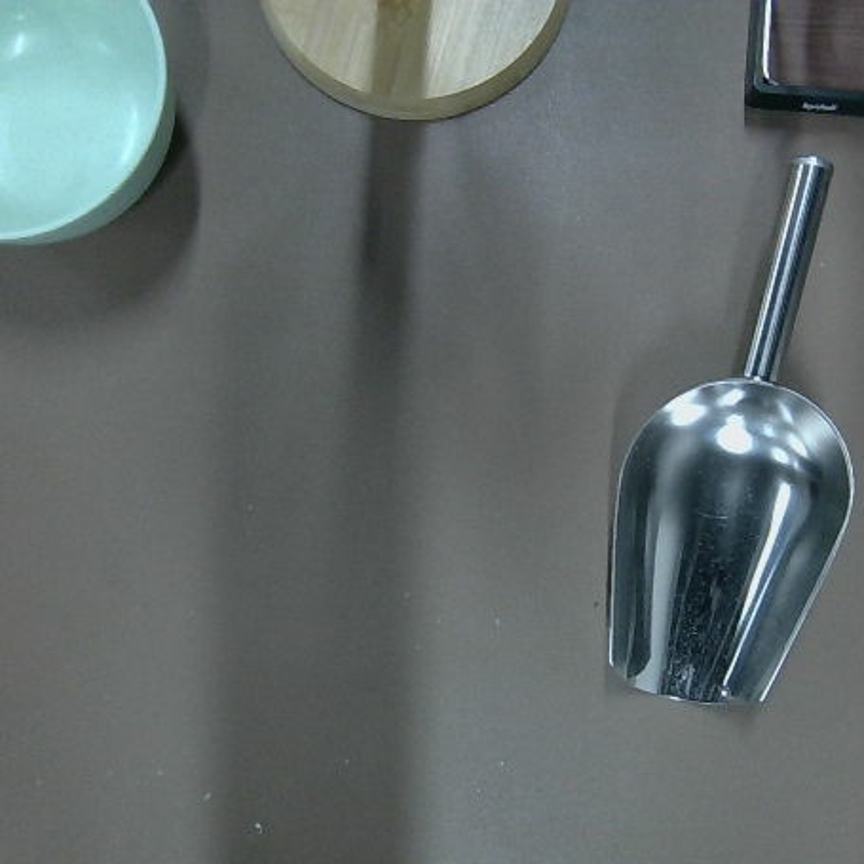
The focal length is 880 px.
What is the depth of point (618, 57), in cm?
41.8
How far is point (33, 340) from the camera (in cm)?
40.9
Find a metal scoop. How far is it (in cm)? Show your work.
Pixel: (737, 479)
Edge pixels: (677, 398), (852, 482)
Apparent span = √((852 - 677)² + (482 - 398)²) = 194 px
Real span ≈ 8.1 cm
Distance = focal length × real span / apparent span = 880 × 8.1 / 194 = 36.7 cm
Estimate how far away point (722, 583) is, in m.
0.381
